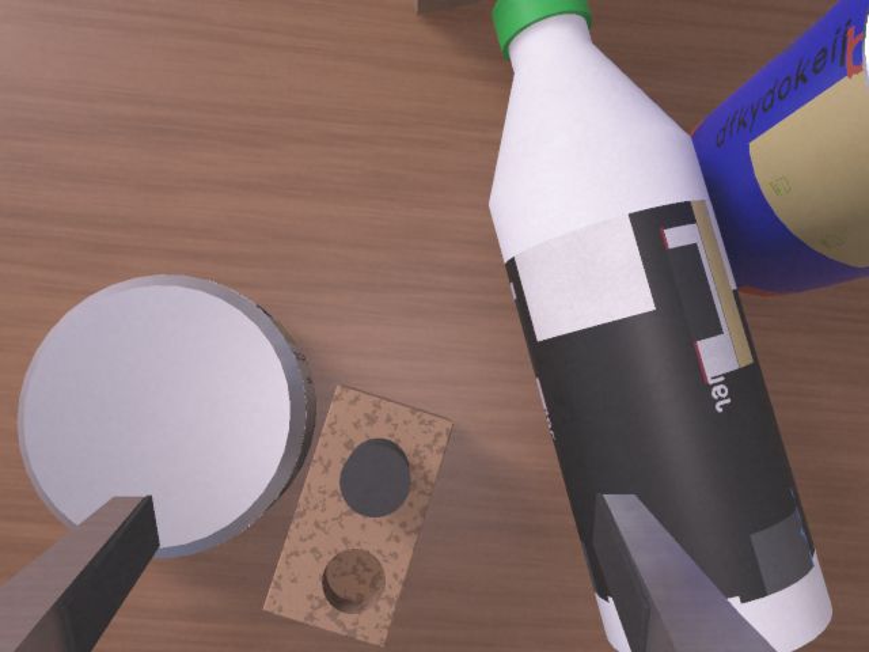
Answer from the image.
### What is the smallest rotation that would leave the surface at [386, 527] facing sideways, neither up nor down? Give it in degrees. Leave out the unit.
90

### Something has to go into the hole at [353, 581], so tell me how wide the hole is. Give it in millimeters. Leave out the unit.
19

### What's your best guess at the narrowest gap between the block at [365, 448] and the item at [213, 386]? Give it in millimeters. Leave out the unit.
4

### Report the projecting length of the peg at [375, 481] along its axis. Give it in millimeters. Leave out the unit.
25

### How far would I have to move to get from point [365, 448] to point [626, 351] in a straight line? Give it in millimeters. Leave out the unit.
74

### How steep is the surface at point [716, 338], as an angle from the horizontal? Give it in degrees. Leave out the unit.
19

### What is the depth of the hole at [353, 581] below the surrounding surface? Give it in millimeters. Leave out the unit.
12

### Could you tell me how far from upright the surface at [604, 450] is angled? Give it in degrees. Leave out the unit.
40

